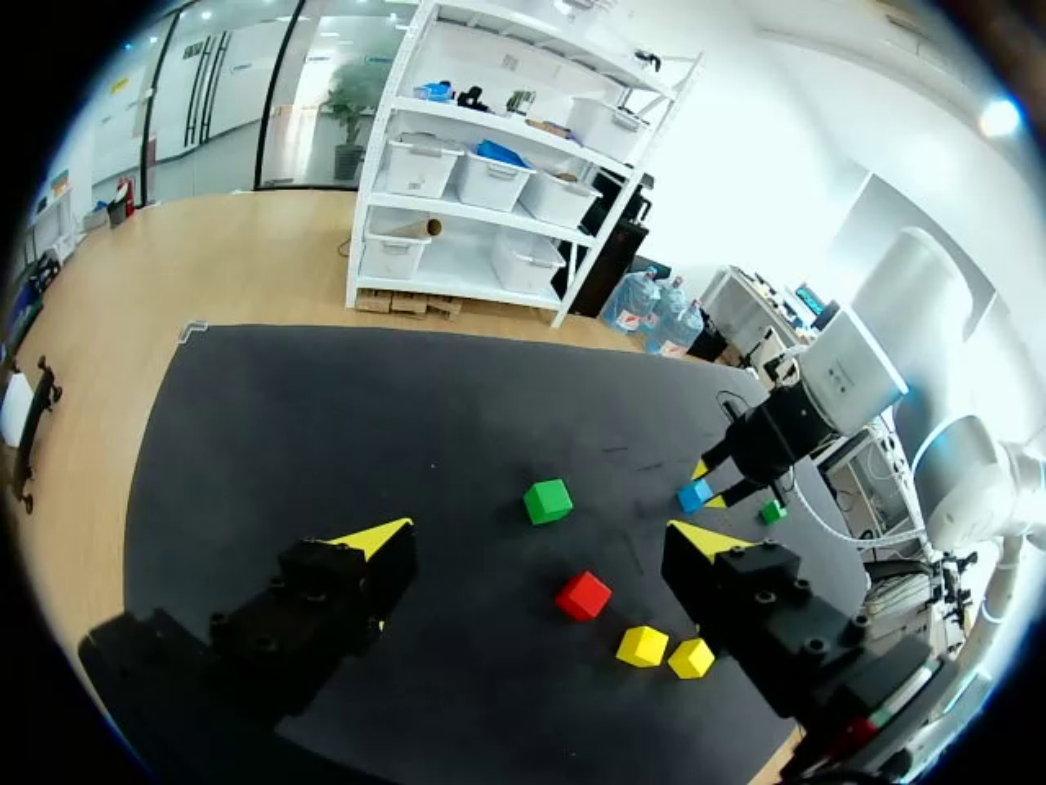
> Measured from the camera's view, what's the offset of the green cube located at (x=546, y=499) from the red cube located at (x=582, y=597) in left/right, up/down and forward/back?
left 2.8 centimetres, then up 7.1 centimetres, then forward 5.1 centimetres
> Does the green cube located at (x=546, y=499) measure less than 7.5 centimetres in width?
yes
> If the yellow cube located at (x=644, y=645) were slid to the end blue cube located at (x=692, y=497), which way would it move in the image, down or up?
up
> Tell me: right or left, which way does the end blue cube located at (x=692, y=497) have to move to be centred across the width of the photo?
left
